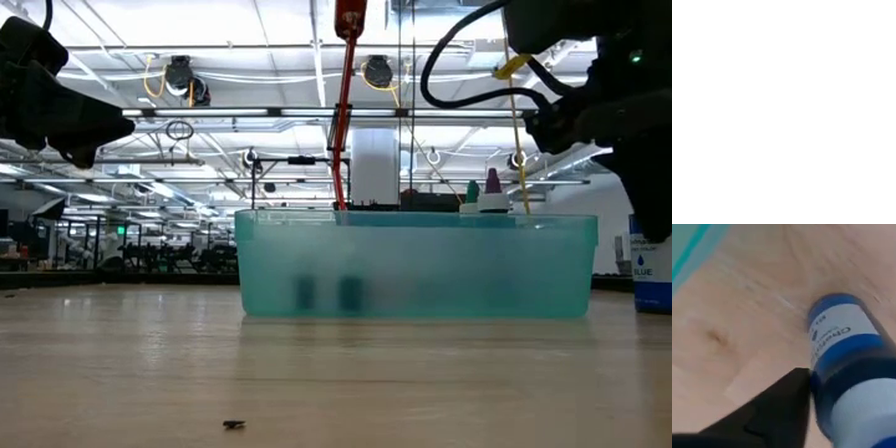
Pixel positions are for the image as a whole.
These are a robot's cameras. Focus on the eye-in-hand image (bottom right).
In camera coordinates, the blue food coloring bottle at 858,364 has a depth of 8.0 centimetres.
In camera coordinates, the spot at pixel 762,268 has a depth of 14.8 centimetres.
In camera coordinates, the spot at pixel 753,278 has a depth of 15.0 centimetres.
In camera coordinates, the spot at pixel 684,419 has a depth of 18.3 centimetres.
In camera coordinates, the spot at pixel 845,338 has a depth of 9.6 centimetres.
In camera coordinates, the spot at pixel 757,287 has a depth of 15.1 centimetres.
